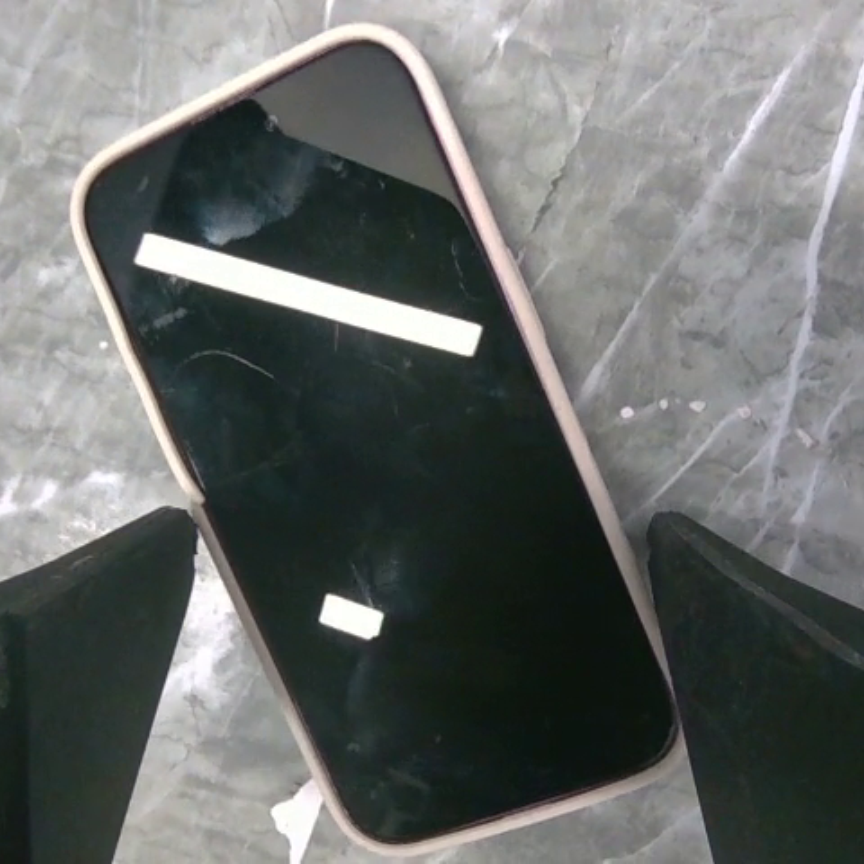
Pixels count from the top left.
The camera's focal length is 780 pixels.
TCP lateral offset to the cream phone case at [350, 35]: 0.012 metres to the left
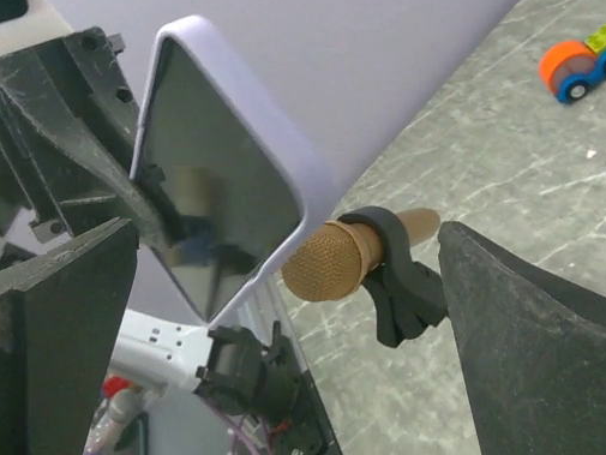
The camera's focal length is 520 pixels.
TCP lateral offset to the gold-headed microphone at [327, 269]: 0.018 metres to the right
